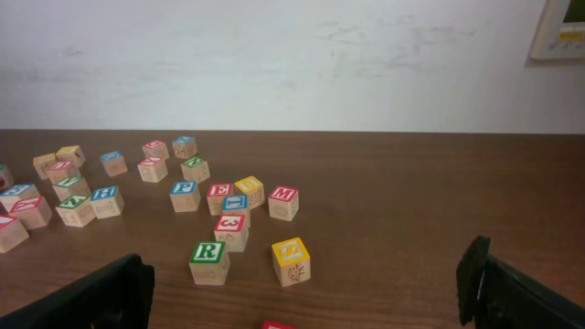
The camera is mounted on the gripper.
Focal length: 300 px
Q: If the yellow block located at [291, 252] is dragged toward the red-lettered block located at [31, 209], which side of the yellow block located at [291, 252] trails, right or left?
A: Right
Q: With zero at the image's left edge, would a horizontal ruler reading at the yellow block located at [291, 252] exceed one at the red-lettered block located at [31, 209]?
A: Yes
